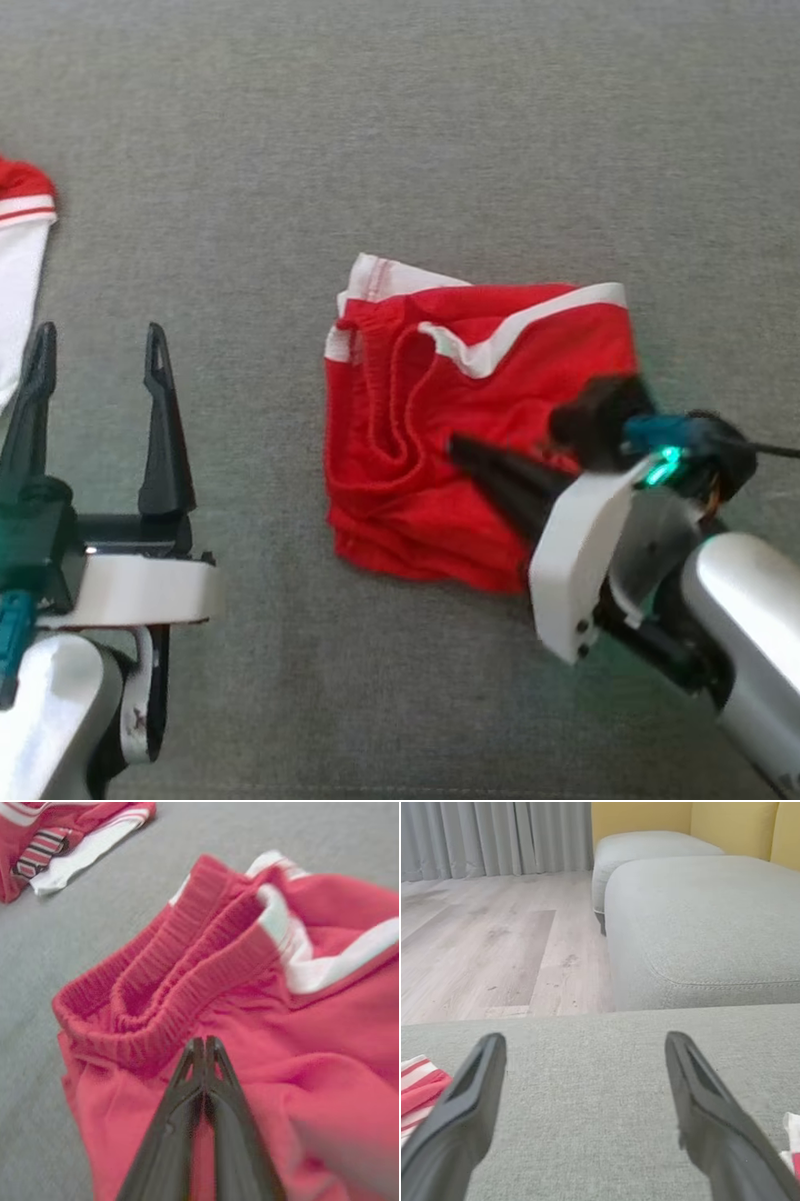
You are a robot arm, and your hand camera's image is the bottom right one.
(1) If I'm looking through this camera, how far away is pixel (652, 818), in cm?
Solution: Roughly 267.8 cm.
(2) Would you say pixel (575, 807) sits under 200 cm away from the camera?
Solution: No.
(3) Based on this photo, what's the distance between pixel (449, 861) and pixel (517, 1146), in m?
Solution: Around 3.728 m.
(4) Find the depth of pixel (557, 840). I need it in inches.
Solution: About 136.8 in from the camera.
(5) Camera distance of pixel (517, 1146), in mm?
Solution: Its depth is about 243 mm.
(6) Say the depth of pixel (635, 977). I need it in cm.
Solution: The camera is 68.2 cm from pixel (635, 977).
